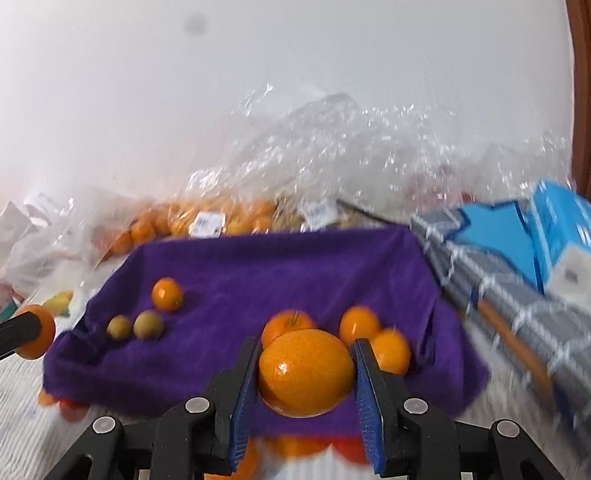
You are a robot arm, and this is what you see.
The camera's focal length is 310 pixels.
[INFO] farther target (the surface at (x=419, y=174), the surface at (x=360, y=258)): the surface at (x=419, y=174)
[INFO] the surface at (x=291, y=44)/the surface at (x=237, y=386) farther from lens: the surface at (x=291, y=44)
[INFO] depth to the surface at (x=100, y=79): 435 mm
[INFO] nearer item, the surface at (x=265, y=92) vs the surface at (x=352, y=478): the surface at (x=352, y=478)
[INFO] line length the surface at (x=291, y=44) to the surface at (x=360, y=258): 330 mm
